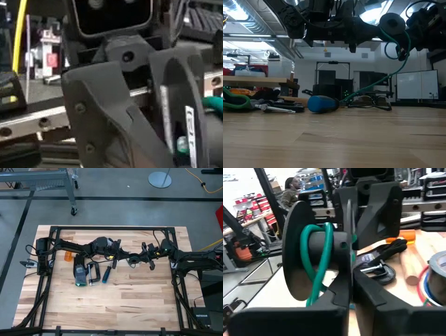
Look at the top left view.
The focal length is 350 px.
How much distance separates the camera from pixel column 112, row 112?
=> The camera is 16.1 centimeters from pixel column 112, row 112.
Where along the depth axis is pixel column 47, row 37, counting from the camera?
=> It's 311.3 centimeters away.
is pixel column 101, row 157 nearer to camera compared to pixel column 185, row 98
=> No.
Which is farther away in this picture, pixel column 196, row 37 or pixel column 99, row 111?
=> Pixel column 196, row 37 is more distant.
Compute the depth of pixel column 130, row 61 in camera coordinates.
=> I'd say 18.7 centimeters.
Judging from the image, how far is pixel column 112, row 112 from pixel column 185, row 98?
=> That's roughly 4.9 centimeters.
